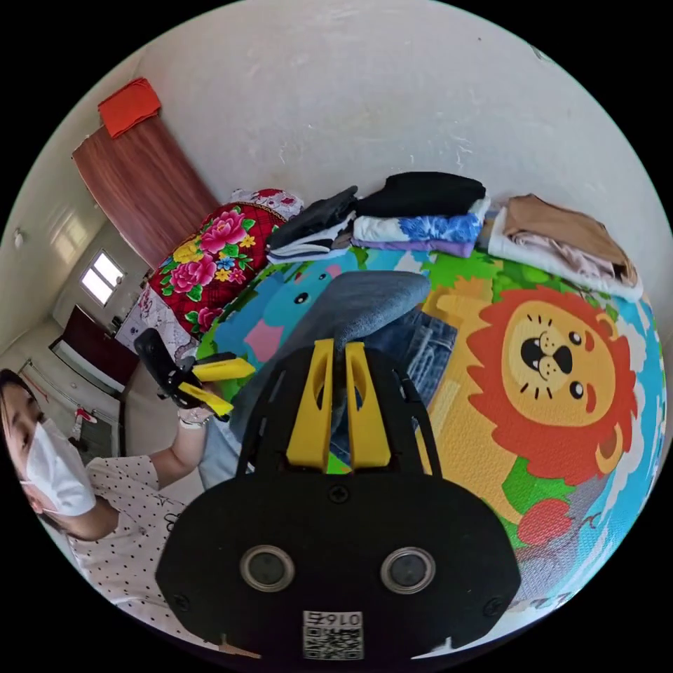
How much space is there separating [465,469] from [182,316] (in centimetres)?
119.7

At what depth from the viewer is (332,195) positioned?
3.353ft

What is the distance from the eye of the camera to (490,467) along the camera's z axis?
9.30 inches

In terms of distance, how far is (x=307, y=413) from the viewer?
7.4 cm

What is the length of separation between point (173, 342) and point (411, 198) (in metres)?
1.21

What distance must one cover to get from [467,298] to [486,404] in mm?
289

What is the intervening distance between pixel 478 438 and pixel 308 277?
0.80 meters

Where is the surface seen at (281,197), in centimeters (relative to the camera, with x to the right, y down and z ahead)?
(-36.3, -95.7, 104.7)

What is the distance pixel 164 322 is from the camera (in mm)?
799

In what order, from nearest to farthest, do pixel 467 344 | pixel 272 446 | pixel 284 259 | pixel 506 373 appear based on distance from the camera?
pixel 272 446
pixel 506 373
pixel 467 344
pixel 284 259

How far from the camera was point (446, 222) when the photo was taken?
47.4 centimetres

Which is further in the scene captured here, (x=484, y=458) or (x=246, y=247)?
(x=246, y=247)

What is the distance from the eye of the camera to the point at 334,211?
73.1cm

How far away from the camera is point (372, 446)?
6.3 cm

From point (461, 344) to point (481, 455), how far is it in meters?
0.24

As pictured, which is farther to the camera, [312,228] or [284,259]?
[284,259]

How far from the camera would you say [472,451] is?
269 mm

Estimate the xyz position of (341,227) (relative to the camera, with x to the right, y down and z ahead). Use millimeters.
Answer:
(20, -499, 760)

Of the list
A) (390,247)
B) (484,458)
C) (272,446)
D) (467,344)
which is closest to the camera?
(272,446)

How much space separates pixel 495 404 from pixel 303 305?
0.65 metres

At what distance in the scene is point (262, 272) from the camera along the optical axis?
1020mm

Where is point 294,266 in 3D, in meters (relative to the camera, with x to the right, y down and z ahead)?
(-0.209, -0.380, 0.920)

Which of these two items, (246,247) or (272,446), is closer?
(272,446)
